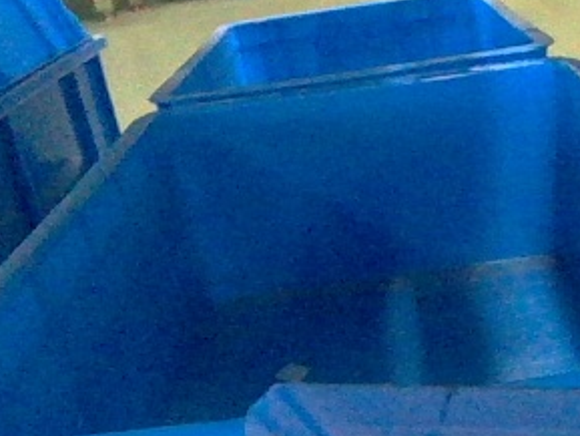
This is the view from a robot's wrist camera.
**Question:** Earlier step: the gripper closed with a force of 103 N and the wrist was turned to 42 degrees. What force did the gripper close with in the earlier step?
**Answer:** The gripper closed with a force of 103 N.

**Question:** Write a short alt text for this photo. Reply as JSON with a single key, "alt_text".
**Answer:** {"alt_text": "A view down into a large, nearly empty open-topped container, with other containers beside and behind it."}

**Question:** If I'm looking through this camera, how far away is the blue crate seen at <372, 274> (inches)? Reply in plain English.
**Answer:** The z-distance from the camera to the blue crate seen at <372, 274> is 25.8 inches.

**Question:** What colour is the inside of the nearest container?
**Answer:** Blue

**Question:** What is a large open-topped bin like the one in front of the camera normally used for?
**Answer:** It is normally used for holding or moving loose items or materials.

